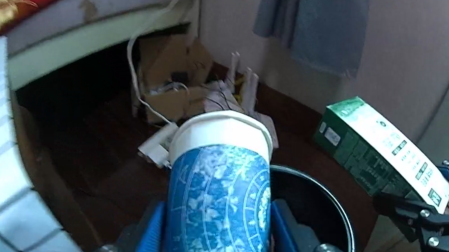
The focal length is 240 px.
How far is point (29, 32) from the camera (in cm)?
42.8
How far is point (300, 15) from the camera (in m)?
0.477
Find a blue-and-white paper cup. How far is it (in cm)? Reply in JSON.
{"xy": [215, 245], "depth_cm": 8.4}
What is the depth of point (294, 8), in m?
0.496
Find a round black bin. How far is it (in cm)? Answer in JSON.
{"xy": [313, 204], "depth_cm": 36.6}
